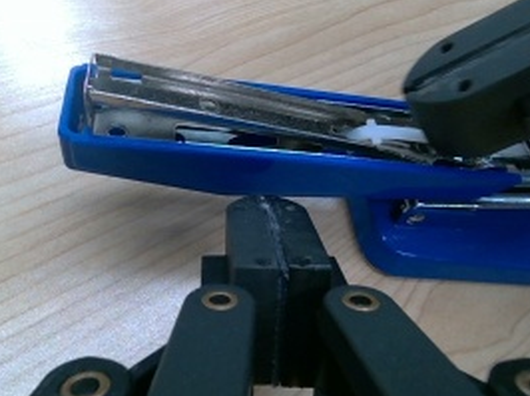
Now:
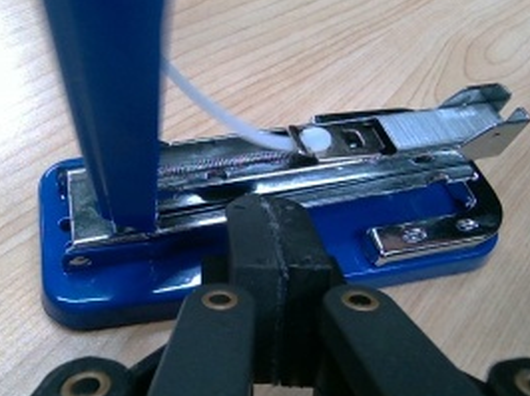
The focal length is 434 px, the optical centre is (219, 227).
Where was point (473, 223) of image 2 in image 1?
out of view
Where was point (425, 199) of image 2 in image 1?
out of view
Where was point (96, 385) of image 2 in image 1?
on the gripper
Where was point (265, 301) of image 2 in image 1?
on the gripper
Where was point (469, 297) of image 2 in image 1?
out of view
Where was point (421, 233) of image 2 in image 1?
out of view
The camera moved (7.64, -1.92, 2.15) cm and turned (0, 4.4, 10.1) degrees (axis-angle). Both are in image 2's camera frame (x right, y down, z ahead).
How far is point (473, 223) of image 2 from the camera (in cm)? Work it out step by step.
Same point in image 1: out of view, so can't triangulate
Estimated depth ≈ 12.1 cm
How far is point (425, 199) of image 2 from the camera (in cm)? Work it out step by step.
Same point in image 1: out of view, so can't triangulate
Estimated depth ≈ 12.9 cm
